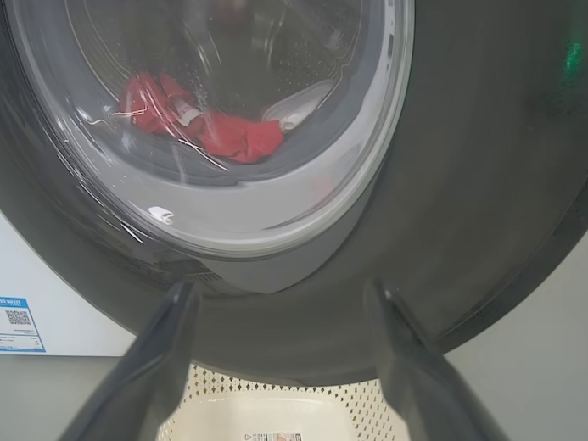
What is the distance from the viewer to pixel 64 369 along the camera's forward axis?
1.941 ft

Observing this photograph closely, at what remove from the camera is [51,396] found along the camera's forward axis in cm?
55.4

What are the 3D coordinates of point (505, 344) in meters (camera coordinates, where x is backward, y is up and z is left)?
(-0.749, -0.223, -0.376)

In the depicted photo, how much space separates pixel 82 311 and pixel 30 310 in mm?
68

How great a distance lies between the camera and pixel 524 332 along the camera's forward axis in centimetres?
78.5

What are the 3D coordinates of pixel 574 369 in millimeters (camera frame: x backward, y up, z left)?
(-725, -259, -487)

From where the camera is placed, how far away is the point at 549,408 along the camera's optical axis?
0.65m

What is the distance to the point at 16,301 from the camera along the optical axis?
0.52 metres

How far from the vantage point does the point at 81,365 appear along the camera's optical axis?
23.64 inches

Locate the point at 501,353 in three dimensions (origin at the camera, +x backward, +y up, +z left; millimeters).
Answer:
(-733, -233, -361)

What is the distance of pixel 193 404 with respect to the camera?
1.818 feet

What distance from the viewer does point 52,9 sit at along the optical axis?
13.87 inches

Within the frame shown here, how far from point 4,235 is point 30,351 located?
213 millimetres

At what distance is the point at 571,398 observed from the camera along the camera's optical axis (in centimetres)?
67.3
